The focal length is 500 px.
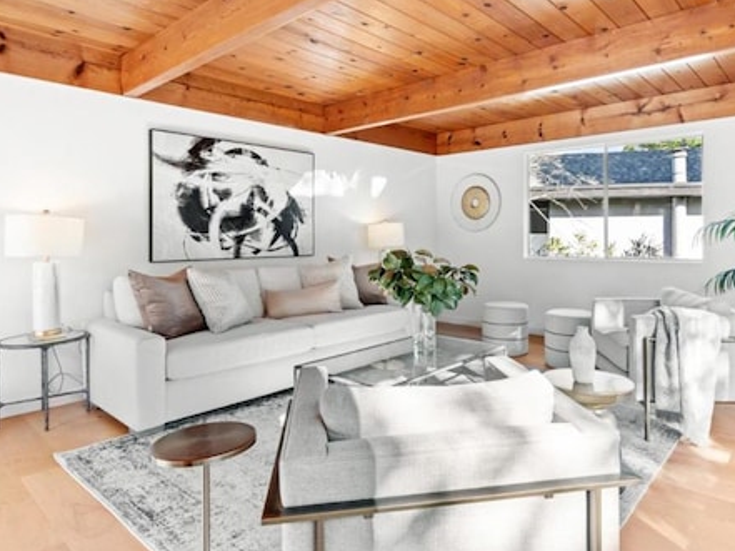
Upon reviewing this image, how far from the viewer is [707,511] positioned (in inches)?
77.7

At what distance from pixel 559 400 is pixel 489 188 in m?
4.61

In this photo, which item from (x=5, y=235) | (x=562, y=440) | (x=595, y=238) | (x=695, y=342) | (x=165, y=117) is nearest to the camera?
(x=562, y=440)

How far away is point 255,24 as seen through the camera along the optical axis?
7.97ft

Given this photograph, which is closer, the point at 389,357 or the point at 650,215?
the point at 389,357

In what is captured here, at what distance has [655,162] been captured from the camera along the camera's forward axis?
177 inches

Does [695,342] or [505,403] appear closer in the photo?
[505,403]

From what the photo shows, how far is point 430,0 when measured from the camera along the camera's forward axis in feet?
8.61

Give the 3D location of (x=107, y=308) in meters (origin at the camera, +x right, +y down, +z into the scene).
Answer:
(-1.73, 0.21, 3.61)

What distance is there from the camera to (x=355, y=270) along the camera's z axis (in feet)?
15.3

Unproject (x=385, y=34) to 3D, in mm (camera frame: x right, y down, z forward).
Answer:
(125, -1550, 3127)

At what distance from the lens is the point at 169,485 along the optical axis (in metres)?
2.40

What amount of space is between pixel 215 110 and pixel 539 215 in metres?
3.46

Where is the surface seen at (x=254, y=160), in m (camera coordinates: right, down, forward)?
(-0.97, -1.01, 4.45)

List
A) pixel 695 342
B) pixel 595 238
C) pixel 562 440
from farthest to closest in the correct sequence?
pixel 595 238 → pixel 695 342 → pixel 562 440

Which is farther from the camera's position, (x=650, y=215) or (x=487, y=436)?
(x=650, y=215)

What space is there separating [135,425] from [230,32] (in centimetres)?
216

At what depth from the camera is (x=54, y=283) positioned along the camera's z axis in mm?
3275

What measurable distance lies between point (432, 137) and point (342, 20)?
3.37 meters

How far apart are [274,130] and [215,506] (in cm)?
331

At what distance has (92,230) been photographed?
3675mm

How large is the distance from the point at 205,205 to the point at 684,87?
4211mm

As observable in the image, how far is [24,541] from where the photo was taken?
2061 mm
